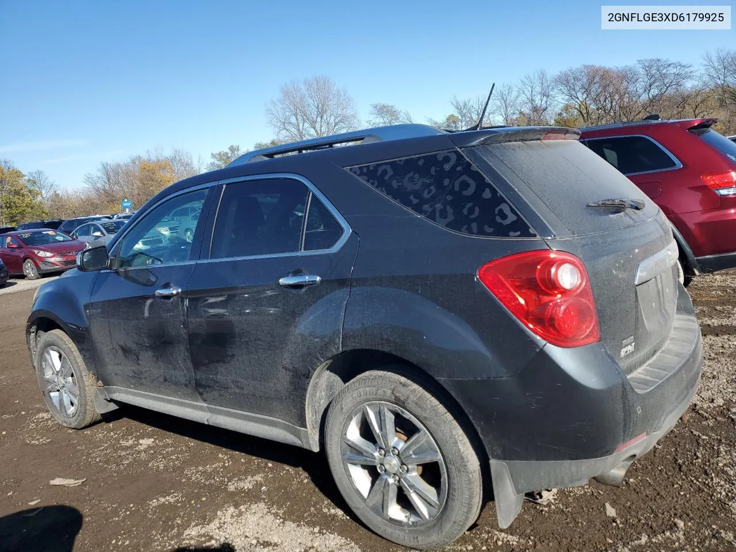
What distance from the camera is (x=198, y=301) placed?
3289 mm

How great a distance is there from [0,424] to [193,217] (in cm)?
305

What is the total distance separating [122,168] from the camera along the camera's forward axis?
241 ft

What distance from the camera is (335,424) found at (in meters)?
2.75

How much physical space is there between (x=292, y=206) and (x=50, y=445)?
2986 millimetres

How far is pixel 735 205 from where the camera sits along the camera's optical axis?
17.9ft

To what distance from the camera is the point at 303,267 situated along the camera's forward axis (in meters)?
2.83

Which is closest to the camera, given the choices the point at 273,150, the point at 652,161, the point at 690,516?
the point at 690,516

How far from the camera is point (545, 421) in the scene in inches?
85.9

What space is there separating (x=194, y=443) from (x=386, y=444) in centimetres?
210

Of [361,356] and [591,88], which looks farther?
[591,88]

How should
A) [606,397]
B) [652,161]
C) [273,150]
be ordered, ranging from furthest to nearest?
[652,161]
[273,150]
[606,397]

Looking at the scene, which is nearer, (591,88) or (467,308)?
(467,308)

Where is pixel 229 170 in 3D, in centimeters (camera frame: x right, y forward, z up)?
(-85, 345, 65)

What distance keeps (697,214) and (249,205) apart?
4583 millimetres

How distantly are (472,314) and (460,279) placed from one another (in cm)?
16

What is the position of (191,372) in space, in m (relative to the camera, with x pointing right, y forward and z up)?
(-1.08, 3.43, -0.59)

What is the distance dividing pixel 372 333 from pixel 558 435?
2.87 ft

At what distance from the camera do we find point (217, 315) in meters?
3.19

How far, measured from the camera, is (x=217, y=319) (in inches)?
126

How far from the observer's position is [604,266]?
7.62ft

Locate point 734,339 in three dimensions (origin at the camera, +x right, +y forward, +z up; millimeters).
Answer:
(3191, 4879, -553)

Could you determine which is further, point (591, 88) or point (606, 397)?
point (591, 88)
